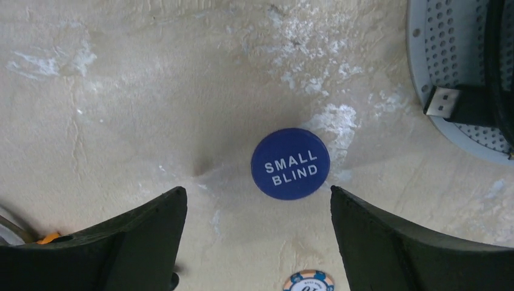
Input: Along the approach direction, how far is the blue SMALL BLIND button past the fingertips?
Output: about 0.017 m
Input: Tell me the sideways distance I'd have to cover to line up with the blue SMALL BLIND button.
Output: 0.019 m to the right
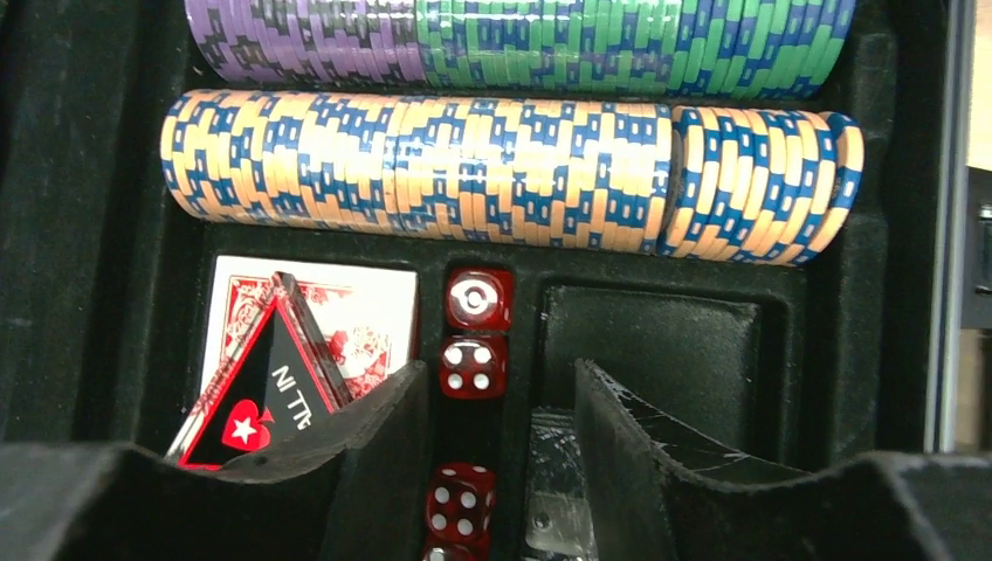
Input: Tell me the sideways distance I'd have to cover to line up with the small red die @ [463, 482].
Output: 0.010 m to the left
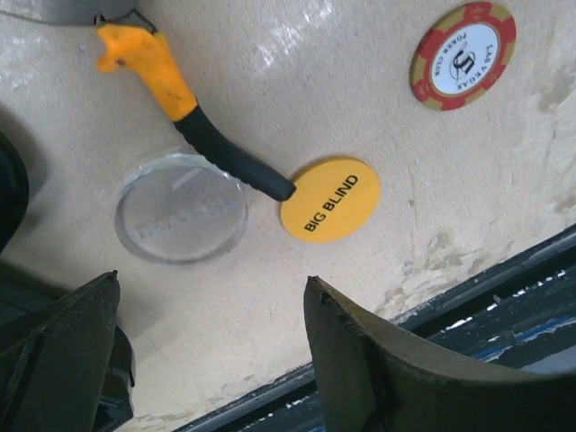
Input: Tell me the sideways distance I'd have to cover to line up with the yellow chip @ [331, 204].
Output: 0.054 m to the right
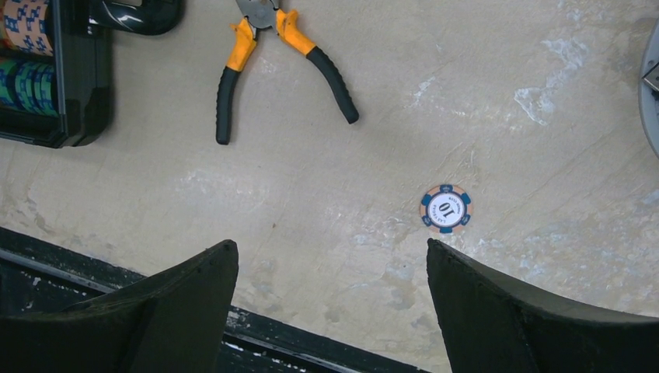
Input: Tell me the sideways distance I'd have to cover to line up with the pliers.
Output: 0.049 m to the left
